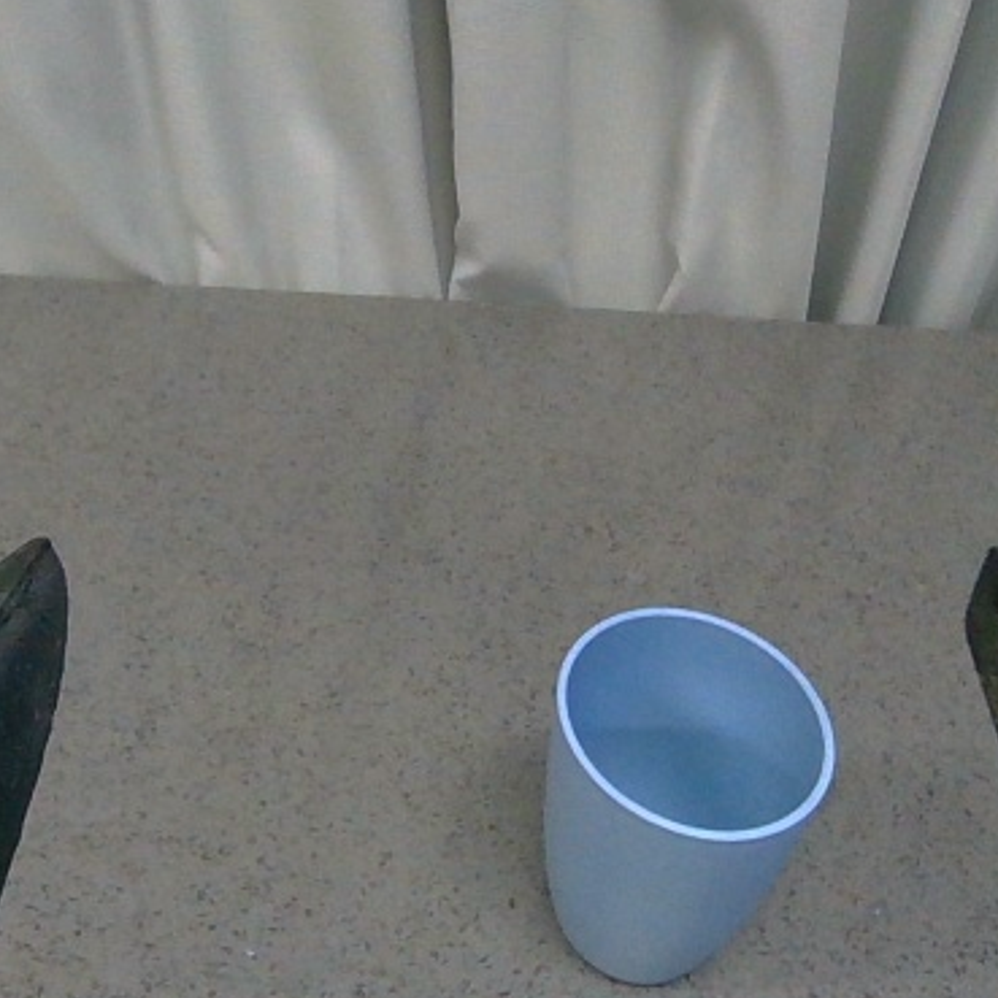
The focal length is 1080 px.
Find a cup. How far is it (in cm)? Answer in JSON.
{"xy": [682, 793], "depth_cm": 36.0}
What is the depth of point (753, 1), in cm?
58.4
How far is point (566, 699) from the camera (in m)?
0.318
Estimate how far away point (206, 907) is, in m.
0.358
